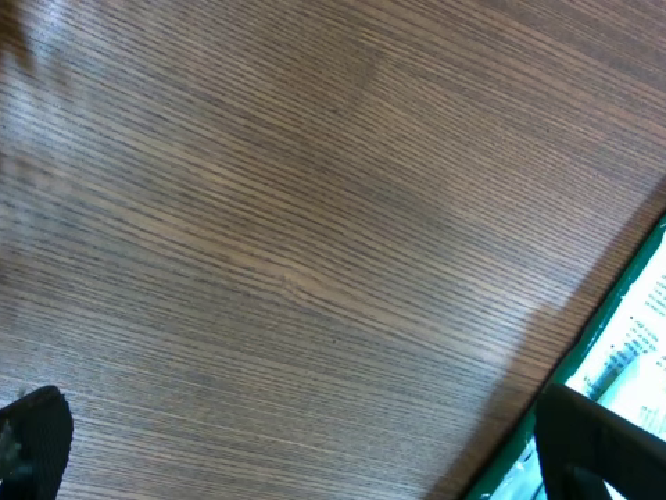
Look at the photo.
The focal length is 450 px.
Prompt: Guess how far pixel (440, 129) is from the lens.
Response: 18.3 centimeters

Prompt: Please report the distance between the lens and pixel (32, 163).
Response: 14.8 centimeters

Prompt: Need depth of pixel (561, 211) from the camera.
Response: 20.2 centimeters

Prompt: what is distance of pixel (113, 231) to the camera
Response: 15.7 centimeters

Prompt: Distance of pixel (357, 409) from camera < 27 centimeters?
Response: yes

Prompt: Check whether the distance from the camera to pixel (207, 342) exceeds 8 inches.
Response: no

